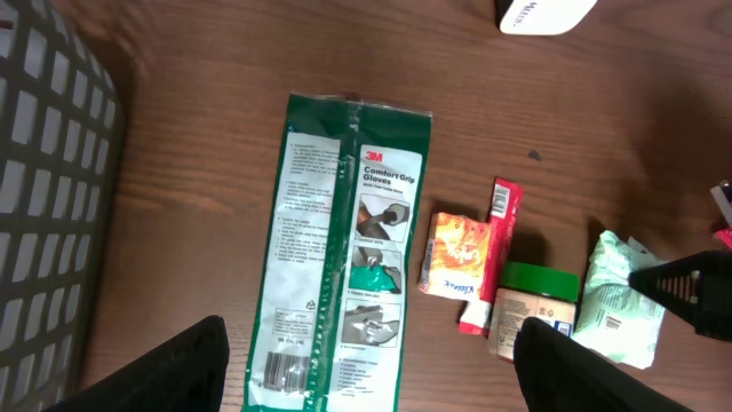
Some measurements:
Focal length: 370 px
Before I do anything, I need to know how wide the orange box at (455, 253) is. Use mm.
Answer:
It measures about 56mm.
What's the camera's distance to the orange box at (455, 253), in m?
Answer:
Maybe 0.337m.
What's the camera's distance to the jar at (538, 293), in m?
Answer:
Depth: 0.310m.
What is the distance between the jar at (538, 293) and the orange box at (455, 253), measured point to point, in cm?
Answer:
About 7.5cm, straight-line.
